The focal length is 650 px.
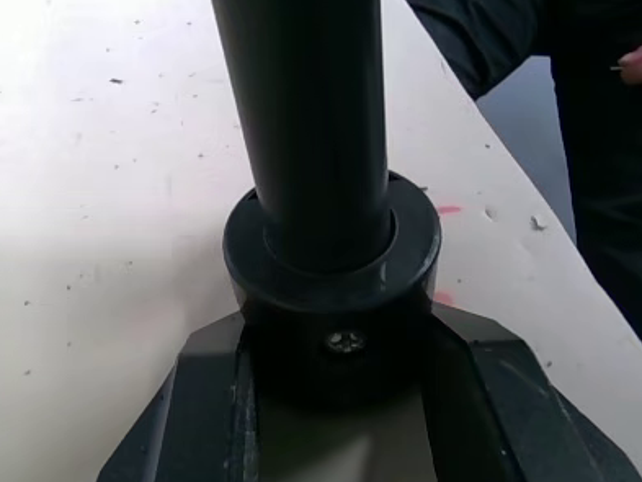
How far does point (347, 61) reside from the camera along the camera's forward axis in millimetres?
61

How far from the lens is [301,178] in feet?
0.23

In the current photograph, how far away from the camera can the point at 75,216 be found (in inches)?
4.53

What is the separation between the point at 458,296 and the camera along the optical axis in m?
0.11

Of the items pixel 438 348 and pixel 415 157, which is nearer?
pixel 438 348

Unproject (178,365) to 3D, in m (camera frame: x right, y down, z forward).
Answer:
(-0.017, 0.014, 0.074)

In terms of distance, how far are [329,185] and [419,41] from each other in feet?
0.34

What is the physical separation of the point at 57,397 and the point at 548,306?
0.08 m

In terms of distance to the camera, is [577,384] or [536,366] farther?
[577,384]

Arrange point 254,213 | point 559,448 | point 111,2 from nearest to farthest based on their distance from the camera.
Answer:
point 559,448 → point 254,213 → point 111,2

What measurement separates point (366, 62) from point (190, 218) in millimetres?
62

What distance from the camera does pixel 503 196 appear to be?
0.413 feet

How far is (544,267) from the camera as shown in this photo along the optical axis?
0.377 ft

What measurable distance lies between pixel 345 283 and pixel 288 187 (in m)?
0.01

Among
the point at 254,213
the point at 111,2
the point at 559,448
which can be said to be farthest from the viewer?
the point at 111,2

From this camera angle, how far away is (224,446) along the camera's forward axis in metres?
0.06

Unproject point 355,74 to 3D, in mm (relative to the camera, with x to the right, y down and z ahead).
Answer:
(3, -16, 62)

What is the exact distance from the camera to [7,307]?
0.10m

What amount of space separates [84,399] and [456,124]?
0.09 m

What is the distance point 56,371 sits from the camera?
0.311 ft

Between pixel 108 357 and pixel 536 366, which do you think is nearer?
pixel 536 366

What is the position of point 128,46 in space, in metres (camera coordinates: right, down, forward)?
(-0.044, -0.045, 0.146)

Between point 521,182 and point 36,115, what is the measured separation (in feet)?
0.33
